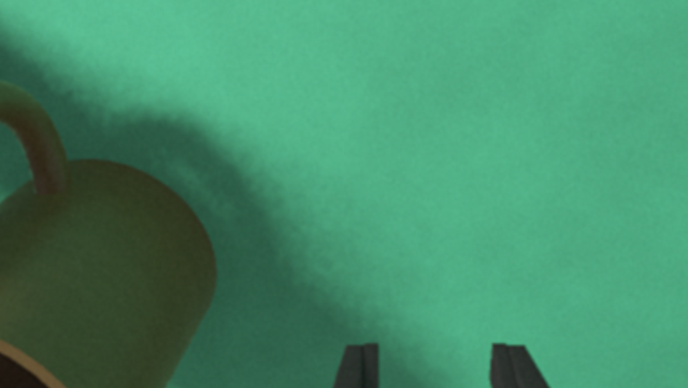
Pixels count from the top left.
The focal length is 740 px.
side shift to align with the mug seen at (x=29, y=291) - 8.5 cm left
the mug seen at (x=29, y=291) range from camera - 16.2 cm
